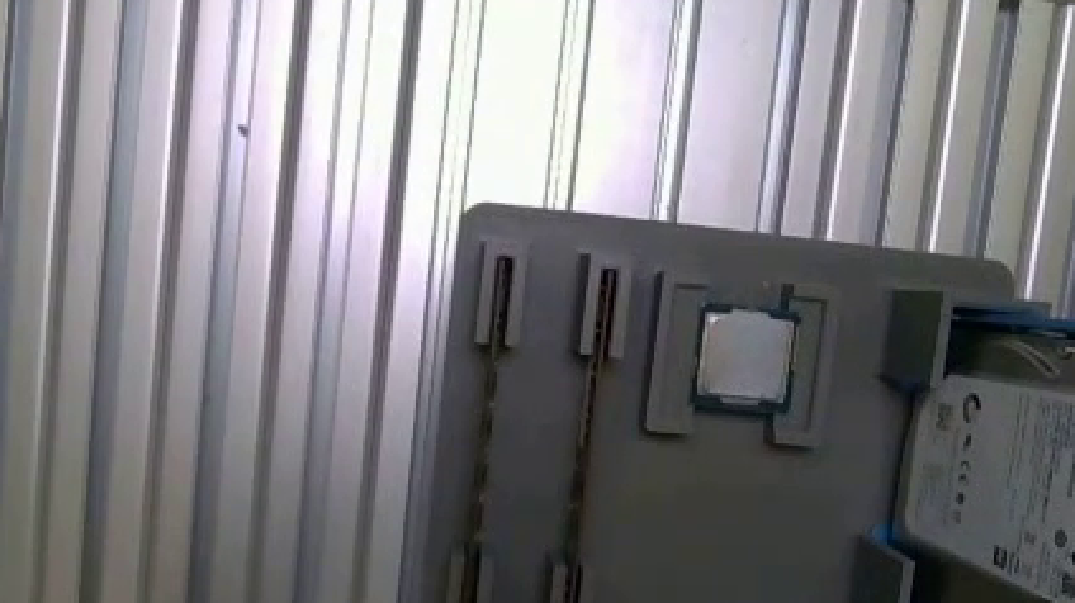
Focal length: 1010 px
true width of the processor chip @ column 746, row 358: 33 millimetres
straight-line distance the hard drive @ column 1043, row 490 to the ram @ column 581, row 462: 145 millimetres
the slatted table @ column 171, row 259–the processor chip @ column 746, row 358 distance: 208 millimetres
